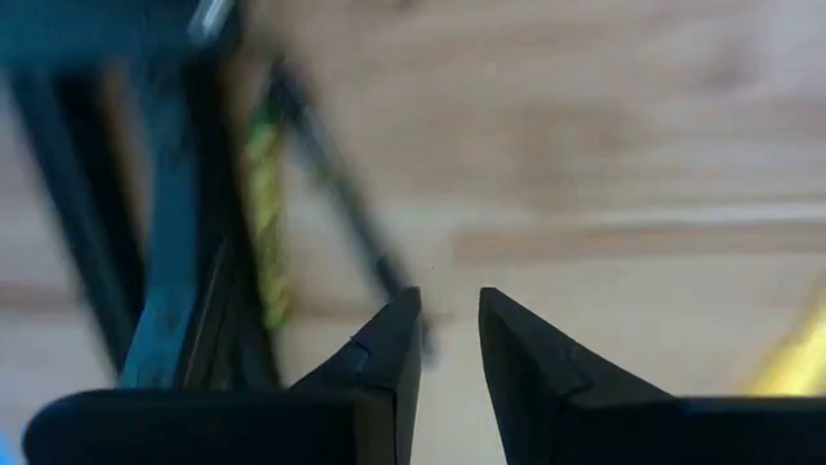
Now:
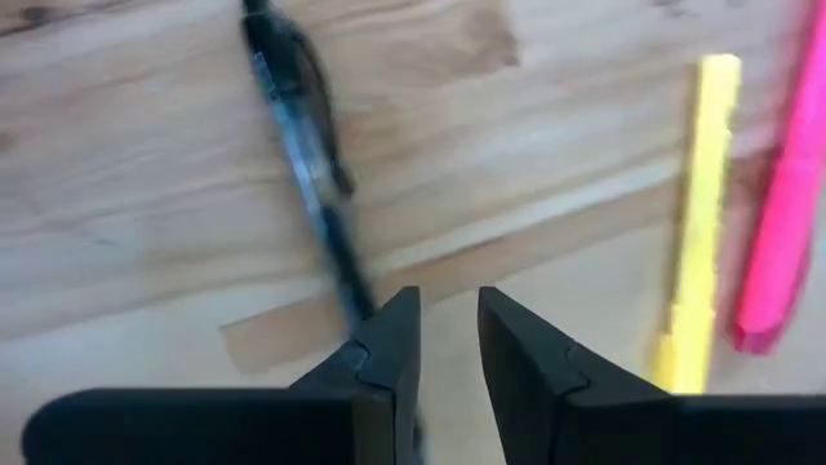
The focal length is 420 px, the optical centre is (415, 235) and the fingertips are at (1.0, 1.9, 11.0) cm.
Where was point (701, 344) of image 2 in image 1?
[822, 355]
